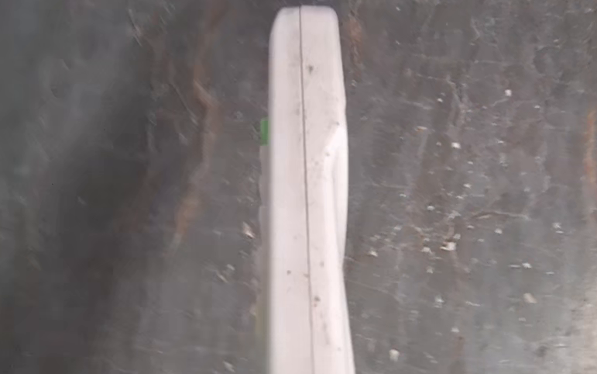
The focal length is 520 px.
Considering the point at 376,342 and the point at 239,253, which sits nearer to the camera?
the point at 376,342

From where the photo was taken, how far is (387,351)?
0.294 m

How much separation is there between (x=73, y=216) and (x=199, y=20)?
151mm

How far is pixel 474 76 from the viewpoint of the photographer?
0.357 meters

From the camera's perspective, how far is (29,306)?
309mm

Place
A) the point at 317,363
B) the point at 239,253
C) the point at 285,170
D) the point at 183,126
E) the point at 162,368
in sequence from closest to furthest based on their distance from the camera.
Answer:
the point at 317,363
the point at 285,170
the point at 162,368
the point at 239,253
the point at 183,126

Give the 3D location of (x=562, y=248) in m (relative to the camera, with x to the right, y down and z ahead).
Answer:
(0.164, 0.037, 0.313)

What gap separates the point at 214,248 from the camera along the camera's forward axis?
31.8cm

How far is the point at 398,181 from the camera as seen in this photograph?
1.087ft

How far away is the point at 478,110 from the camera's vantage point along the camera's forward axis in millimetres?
347

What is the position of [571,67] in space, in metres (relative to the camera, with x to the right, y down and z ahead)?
(0.189, -0.075, 0.358)

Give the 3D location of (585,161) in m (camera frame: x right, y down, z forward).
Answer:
(0.188, -0.015, 0.333)

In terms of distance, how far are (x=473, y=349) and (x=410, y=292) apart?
4.7 centimetres

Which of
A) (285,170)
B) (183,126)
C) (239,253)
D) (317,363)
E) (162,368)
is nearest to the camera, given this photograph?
(317,363)

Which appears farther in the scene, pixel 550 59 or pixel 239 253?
pixel 550 59

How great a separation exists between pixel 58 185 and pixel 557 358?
0.319m

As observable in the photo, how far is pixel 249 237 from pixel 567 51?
0.250 meters

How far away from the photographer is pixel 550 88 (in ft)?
1.157

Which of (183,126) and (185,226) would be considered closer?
(185,226)

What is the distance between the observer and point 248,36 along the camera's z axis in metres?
0.371

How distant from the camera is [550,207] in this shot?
1.059ft

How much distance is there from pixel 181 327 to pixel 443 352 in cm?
15.4

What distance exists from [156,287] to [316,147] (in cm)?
22.8
